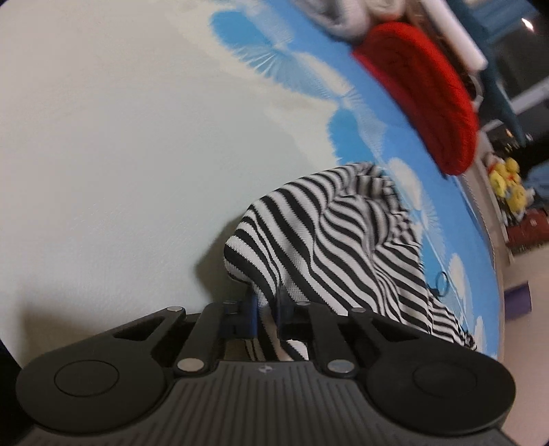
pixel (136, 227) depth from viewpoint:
170 mm
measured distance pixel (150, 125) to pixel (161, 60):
111 mm
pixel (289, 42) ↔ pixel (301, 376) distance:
582 mm
